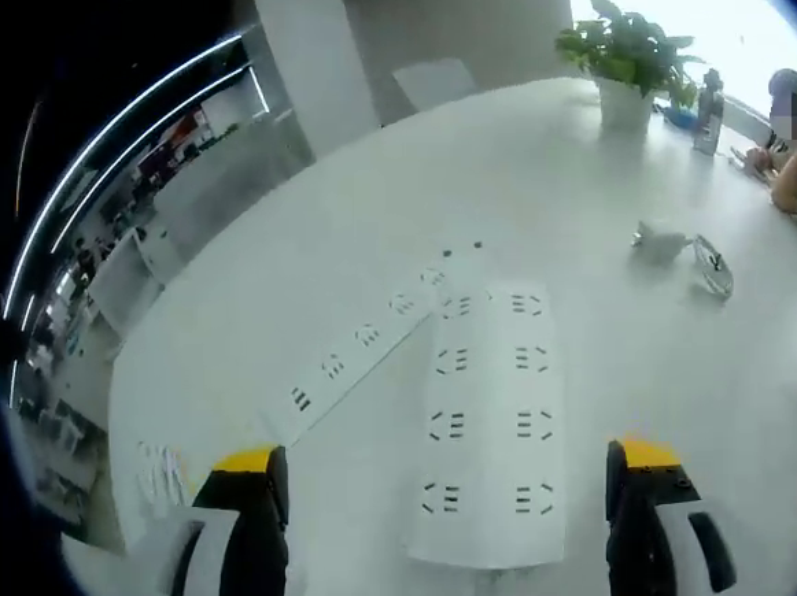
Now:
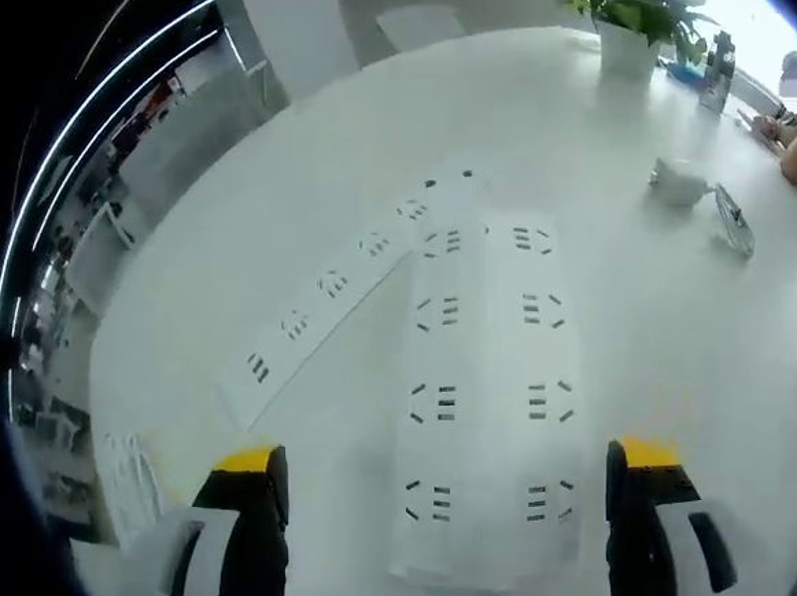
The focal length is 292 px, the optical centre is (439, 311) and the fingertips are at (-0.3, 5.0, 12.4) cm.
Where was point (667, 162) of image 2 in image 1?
[648, 224]
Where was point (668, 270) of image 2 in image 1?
[648, 320]
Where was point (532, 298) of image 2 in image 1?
[523, 349]
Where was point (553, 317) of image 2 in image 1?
[539, 364]
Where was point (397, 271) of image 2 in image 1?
[420, 328]
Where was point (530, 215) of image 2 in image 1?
[526, 283]
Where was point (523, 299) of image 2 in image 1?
[516, 351]
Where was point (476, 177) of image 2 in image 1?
[485, 247]
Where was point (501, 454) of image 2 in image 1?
[495, 462]
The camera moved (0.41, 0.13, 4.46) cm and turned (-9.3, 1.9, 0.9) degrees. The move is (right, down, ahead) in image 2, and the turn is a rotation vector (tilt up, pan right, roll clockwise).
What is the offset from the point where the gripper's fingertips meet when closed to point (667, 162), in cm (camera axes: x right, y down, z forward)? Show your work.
Match in image 1: (648, 224)
Lens distortion: too large to triangulate
Estimated depth: about 16.6 cm
Right of the camera: about 19.4 cm
Down from the camera: about -12.7 cm
From the fingertips = (right, down, depth) - fingertips = (19.4, -12.7, 16.6) - (-0.3, 5.0, 12.4) = (19.7, -17.7, 4.2) cm
Is that point where the fingertips would close? no
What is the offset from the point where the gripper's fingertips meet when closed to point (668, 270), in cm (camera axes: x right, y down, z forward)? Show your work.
Match in image 1: (648, 320)
Lens distortion: too large to triangulate
Estimated depth: about 16.3 cm
Right of the camera: about 16.7 cm
Down from the camera: about -3.0 cm
From the fingertips = (right, down, depth) - fingertips = (16.7, -3.0, 16.3) - (-0.3, 5.0, 12.4) = (17.0, -8.0, 3.9) cm
Is that point where the fingertips would close? no
